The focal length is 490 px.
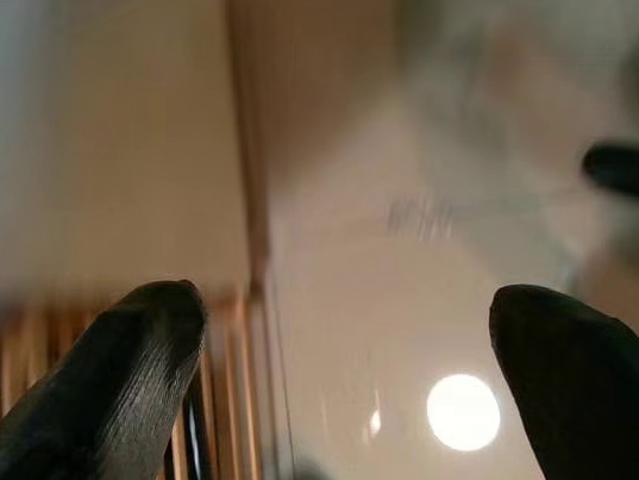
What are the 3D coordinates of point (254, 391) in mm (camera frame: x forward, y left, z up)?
(839, 115, -265)

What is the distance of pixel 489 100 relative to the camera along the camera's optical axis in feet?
2.80

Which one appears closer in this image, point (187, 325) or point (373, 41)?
point (187, 325)

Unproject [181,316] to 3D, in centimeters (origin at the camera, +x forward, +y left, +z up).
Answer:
(8.5, 2.4, -1.4)

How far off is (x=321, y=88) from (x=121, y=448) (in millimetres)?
884

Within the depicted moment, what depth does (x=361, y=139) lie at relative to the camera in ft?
2.87

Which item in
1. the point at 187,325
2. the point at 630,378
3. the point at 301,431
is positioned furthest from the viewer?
the point at 301,431

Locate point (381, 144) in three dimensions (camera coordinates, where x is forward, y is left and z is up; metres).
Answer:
(0.867, -0.108, 0.168)

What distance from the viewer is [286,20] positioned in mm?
910

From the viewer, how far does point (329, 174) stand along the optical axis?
2.893 ft

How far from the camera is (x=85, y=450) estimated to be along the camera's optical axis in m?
0.06

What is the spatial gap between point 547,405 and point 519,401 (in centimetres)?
1.4

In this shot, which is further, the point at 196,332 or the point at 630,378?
the point at 196,332

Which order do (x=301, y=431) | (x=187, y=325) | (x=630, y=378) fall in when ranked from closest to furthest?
(x=630, y=378) < (x=187, y=325) < (x=301, y=431)

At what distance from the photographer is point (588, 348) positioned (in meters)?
0.07

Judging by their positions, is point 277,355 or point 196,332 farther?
point 277,355

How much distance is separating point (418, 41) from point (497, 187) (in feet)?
0.96

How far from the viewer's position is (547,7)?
856mm

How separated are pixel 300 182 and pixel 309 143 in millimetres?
74

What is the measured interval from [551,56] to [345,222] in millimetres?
454

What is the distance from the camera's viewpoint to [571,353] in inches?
2.96

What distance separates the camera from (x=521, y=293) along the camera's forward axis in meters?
0.10

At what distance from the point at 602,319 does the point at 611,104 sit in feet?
3.02
